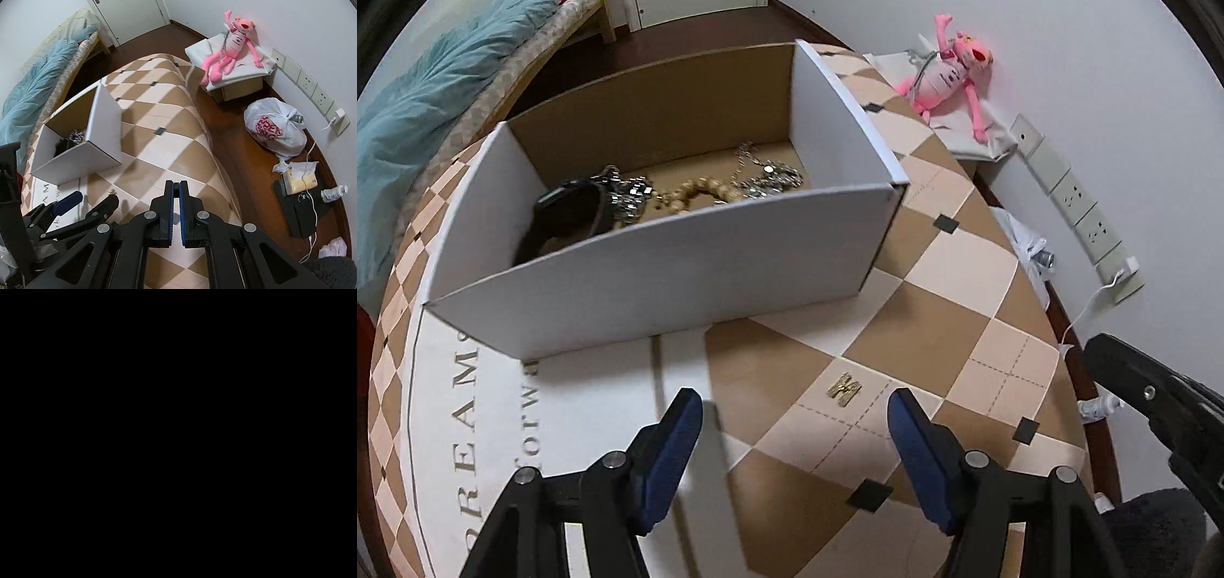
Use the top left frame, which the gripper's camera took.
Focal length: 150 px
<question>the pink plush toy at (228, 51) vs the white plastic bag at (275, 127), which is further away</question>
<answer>the pink plush toy</answer>
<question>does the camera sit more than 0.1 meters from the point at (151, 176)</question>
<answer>yep</answer>
